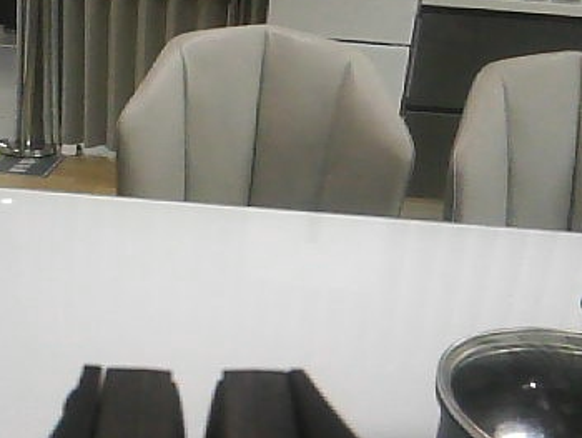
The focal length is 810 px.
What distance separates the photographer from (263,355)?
1.958 feet

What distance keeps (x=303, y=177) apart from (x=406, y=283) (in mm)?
667

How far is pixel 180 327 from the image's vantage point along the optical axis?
0.625m

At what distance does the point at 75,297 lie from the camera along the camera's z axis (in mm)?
650

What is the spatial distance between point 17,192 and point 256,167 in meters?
0.598

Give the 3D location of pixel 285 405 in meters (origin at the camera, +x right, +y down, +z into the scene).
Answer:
(-0.001, 0.024, 0.105)

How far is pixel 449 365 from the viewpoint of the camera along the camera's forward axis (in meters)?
0.414

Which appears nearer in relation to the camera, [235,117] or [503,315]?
[503,315]

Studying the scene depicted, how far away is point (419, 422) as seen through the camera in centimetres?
53.3

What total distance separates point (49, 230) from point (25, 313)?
0.196 m

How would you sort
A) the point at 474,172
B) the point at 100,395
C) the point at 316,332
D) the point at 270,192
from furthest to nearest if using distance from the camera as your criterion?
the point at 270,192 > the point at 474,172 > the point at 316,332 > the point at 100,395

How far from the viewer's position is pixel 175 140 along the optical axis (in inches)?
53.58

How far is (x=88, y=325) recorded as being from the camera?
1.985 ft

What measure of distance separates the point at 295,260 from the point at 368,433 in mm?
298

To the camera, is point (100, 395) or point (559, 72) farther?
point (559, 72)

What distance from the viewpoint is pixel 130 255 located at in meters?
0.756

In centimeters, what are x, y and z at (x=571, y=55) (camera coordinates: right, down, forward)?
(47.7, -28.0, 148.1)

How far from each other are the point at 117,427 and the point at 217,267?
0.656 meters

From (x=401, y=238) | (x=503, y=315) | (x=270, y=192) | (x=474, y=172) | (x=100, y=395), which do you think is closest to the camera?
(x=100, y=395)

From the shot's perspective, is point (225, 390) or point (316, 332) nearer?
point (225, 390)

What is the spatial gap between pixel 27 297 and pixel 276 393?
574 mm

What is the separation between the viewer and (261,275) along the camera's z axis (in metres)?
0.746

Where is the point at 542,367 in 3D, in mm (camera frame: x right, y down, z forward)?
(121, 72, 412)
